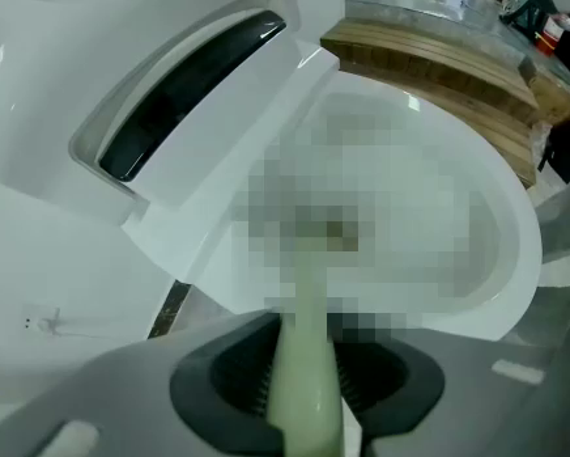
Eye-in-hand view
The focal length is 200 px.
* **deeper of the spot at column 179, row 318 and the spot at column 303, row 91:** spot at column 179, row 318
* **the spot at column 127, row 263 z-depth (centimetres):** 40.3
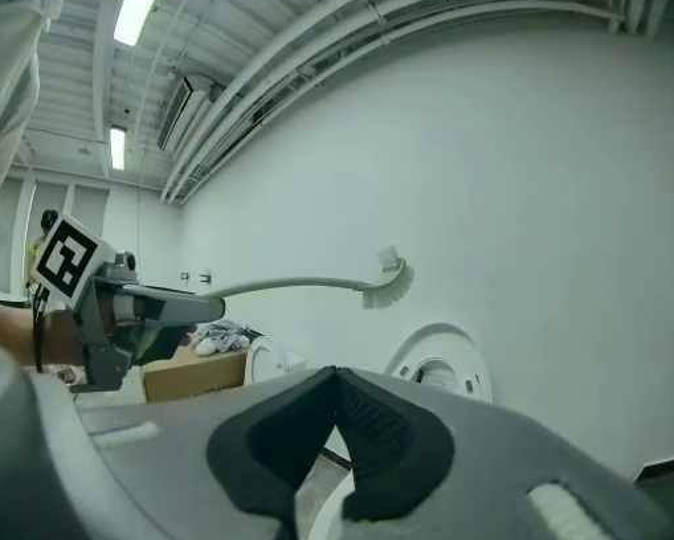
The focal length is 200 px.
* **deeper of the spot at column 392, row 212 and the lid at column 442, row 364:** spot at column 392, row 212
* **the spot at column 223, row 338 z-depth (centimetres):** 120.8
